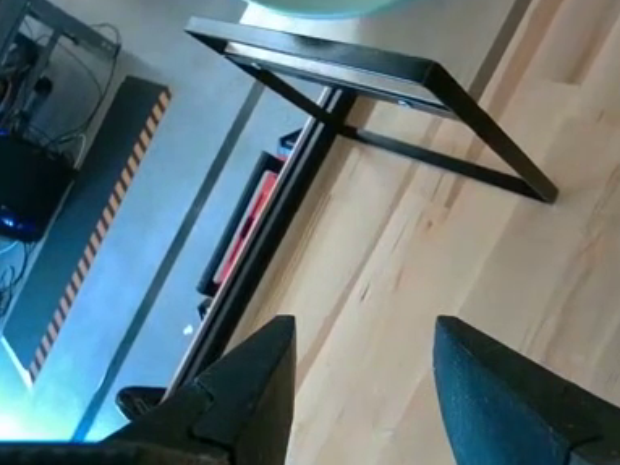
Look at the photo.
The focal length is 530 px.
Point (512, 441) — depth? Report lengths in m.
Point (512, 441) sits about 0.07 m away.
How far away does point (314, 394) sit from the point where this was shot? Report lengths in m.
About 0.41 m.
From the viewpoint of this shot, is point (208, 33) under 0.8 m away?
yes
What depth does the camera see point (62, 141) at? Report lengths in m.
About 2.98 m from the camera.
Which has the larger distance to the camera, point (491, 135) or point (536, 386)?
Farther: point (491, 135)
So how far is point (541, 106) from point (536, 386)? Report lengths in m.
Estimated: 0.34 m.
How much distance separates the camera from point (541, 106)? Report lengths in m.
Somewhere near 0.37 m.
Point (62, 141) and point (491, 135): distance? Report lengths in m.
Somewhere around 3.13 m.
